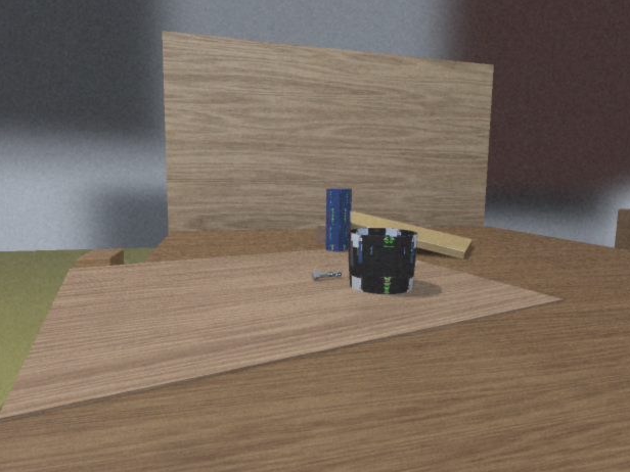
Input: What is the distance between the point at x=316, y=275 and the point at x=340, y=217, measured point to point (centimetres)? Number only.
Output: 19.0
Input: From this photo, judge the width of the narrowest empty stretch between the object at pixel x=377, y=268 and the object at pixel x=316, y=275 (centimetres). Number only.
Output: 1.7
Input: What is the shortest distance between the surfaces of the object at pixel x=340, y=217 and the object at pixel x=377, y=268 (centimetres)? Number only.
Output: 16.3
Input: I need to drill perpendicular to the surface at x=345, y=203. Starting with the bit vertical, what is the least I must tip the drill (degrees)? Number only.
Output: 90
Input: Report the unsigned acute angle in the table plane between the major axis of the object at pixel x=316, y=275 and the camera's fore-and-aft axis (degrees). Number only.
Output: 66
